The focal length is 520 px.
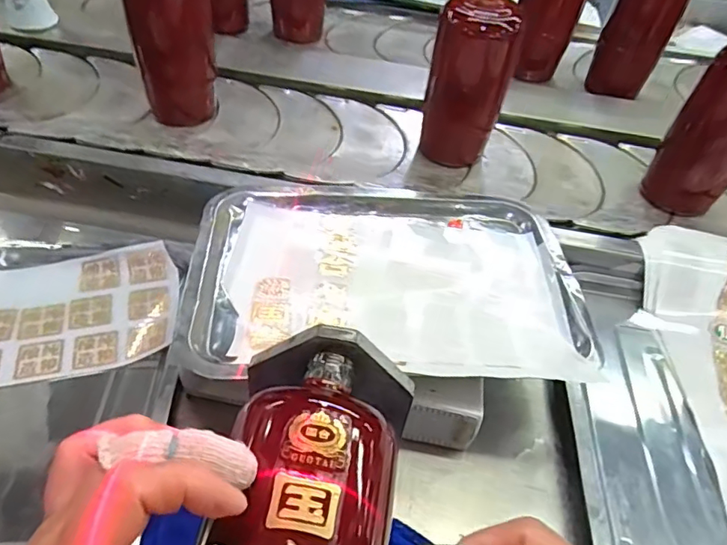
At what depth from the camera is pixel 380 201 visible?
0.486 meters

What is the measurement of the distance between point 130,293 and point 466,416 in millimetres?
297

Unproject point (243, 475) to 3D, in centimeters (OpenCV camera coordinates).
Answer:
(-4.7, 8.0, 20.3)

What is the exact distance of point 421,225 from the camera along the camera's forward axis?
475 millimetres

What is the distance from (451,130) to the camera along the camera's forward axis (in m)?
0.564

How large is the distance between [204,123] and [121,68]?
15.5 centimetres

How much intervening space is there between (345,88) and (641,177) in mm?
375

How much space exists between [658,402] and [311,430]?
1.090 feet

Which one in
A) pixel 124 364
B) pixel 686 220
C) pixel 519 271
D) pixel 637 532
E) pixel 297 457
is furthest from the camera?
pixel 686 220

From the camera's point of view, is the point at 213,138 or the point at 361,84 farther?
the point at 361,84

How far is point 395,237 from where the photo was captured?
455 mm

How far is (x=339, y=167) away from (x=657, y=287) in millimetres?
337

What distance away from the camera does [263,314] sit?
385mm

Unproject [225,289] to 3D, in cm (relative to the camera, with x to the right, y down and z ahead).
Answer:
(-10.6, 1.3, 39.7)

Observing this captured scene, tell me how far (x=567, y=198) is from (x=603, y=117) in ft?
0.577

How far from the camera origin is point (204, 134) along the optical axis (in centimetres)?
57.8

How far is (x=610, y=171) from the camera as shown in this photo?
60.9cm

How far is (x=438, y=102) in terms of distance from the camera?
545mm

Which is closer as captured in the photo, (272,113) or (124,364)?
(124,364)

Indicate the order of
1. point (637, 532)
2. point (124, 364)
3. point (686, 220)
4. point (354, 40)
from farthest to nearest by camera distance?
1. point (354, 40)
2. point (686, 220)
3. point (124, 364)
4. point (637, 532)

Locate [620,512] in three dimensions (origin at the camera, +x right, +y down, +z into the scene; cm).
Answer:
(17.3, 16.2, 35.2)

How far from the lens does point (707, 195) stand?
55.4 centimetres

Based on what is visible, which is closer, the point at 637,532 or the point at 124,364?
the point at 637,532
